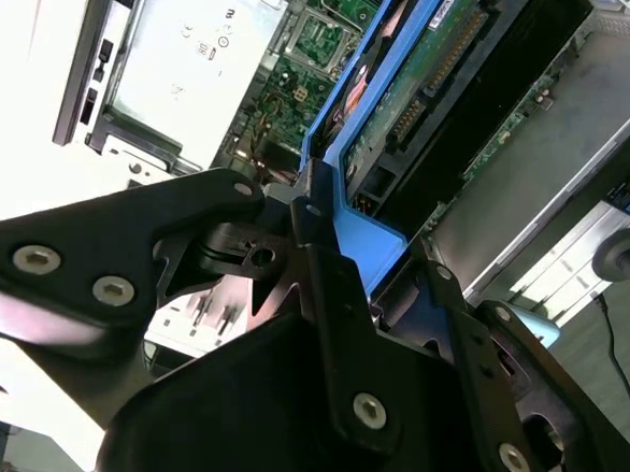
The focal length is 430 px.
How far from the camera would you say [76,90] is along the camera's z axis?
27.4cm

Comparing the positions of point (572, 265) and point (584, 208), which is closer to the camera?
point (584, 208)

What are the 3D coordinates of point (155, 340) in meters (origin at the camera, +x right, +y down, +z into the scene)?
(-0.236, 0.154, 0.633)

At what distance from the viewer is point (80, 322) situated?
0.063 meters

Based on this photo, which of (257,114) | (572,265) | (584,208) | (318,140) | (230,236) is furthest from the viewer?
(572,265)

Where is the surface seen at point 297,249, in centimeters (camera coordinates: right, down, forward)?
(-0.4, 0.3, 9.9)

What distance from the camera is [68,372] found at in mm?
66

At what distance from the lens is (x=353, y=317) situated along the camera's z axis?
0.082 meters

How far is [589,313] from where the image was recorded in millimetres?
1753

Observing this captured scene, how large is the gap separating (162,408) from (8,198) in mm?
573

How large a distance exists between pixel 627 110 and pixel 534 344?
0.267m

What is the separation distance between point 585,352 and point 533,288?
1663mm

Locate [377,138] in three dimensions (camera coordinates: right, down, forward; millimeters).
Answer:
(21, -32, 138)

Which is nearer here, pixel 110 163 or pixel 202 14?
pixel 202 14

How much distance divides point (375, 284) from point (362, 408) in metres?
0.076

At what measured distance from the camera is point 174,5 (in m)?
0.257

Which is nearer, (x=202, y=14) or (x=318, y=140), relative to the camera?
(x=318, y=140)

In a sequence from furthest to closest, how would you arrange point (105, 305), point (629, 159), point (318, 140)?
point (629, 159) > point (318, 140) > point (105, 305)

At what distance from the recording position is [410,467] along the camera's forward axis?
0.066 meters

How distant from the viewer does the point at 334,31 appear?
0.389 m

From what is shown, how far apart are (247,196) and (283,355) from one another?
4.6cm

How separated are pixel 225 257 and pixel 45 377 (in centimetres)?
4.7

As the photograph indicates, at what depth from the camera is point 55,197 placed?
0.509 m
